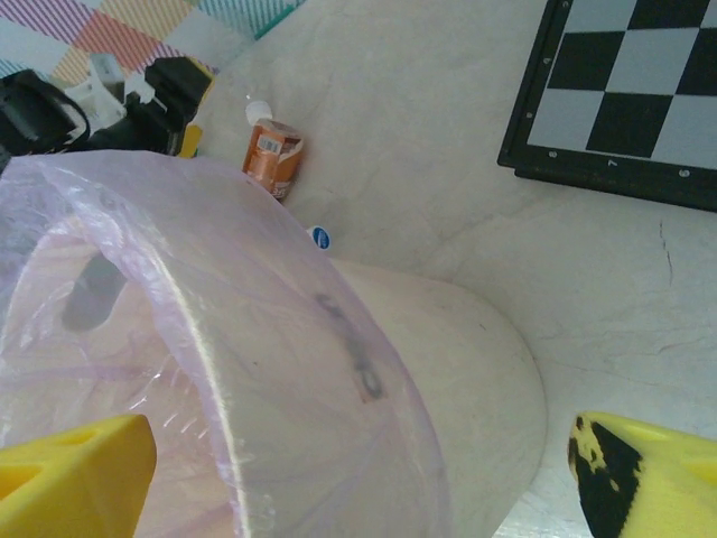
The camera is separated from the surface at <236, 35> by 0.629 m.
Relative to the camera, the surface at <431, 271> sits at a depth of 0.417 m.
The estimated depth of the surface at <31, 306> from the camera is 0.245 m.
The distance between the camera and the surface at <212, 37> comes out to 0.627 m.
